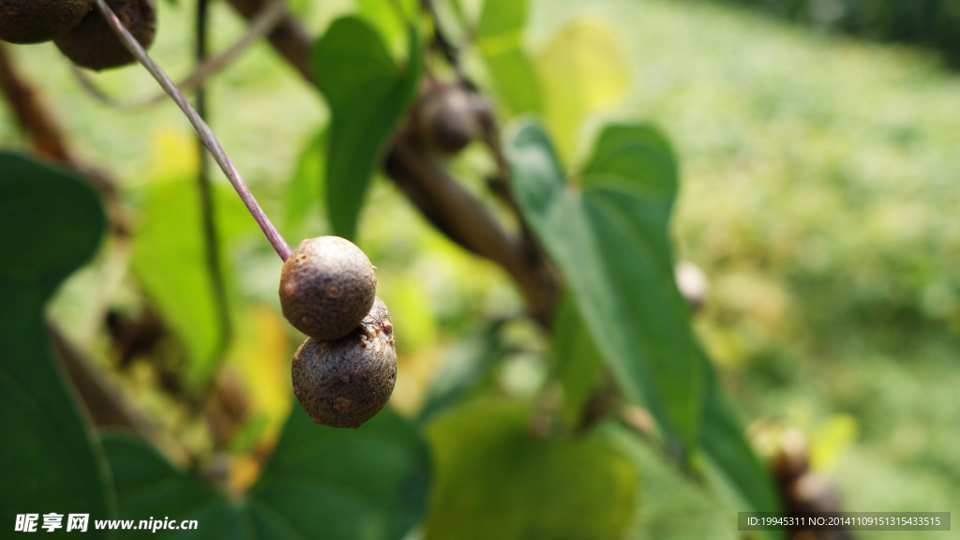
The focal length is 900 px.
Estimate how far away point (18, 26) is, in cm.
14.5
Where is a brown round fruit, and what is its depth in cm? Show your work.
Location: (348, 373)
Endpoints: (309, 414), (392, 324)
Apparent size = √((392 - 309)² + (414 - 324)²) = 122 px
True size ≈ 1.9 cm
Distance from the camera = focal length × true size / apparent size = 900 × 1.9 / 122 = 14.0 cm
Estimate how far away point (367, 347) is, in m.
0.138
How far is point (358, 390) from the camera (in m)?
0.137
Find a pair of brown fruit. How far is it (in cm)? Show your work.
Location: (337, 333)
Endpoints: (322, 236), (354, 427)
Apparent size = √((354 - 322)² + (427 - 236)²) = 194 px
True size ≈ 2.9 cm
Distance from the camera = focal length × true size / apparent size = 900 × 2.9 / 194 = 13.5 cm
